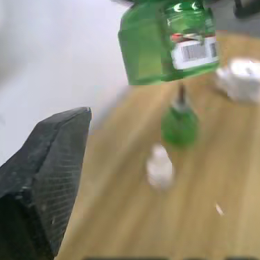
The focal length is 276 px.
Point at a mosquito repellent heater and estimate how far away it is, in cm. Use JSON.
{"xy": [243, 78], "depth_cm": 37.7}
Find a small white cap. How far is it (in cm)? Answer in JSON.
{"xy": [159, 168], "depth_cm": 28.6}
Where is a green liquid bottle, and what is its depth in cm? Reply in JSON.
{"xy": [168, 44], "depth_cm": 10.2}
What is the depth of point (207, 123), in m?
0.350
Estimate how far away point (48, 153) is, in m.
0.066
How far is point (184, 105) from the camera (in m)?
0.319
